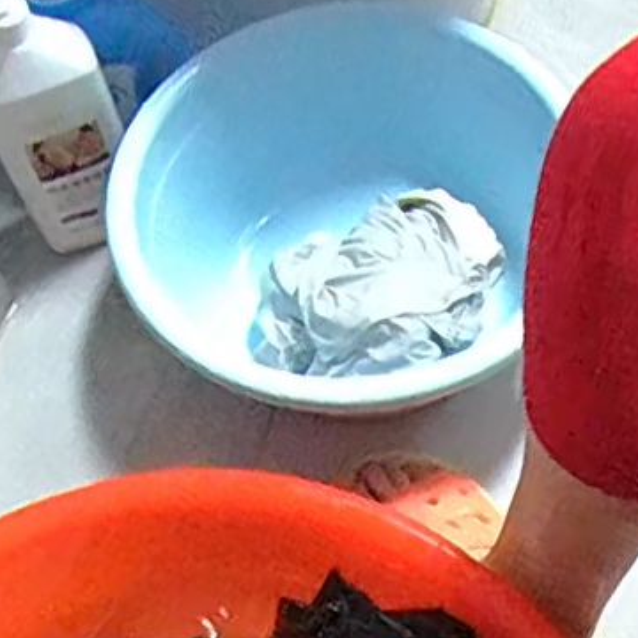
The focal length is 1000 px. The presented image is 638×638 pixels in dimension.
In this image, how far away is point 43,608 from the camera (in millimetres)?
638

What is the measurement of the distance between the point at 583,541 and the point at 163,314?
1.012 feet

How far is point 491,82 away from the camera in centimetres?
79.6

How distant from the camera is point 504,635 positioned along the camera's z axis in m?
0.551

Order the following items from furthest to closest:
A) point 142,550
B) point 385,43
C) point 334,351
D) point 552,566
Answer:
point 385,43 → point 334,351 → point 142,550 → point 552,566

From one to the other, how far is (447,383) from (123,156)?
0.301 meters

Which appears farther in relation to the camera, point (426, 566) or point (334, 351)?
point (334, 351)

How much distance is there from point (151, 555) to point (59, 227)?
33.8 cm

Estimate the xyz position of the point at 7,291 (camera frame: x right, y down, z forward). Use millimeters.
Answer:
(-258, -23, 842)

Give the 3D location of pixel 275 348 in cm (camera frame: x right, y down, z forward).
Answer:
(-3.5, 2.4, 81.7)

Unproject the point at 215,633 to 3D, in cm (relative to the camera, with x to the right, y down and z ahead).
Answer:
(-6.7, 20.5, 65.9)

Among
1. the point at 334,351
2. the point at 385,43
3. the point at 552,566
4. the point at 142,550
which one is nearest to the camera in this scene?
the point at 552,566

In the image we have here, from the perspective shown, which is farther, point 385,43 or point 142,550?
point 385,43

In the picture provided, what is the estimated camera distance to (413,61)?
82.4 centimetres

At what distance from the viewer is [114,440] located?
846 mm

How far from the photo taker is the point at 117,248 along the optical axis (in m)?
0.718

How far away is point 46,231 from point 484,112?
384mm

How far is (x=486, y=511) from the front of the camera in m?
0.702

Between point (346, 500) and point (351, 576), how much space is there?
5.3 centimetres

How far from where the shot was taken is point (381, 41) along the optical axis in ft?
2.716

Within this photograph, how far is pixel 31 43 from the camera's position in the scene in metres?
0.728

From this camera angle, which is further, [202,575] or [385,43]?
[385,43]

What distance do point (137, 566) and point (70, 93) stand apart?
1.172 feet
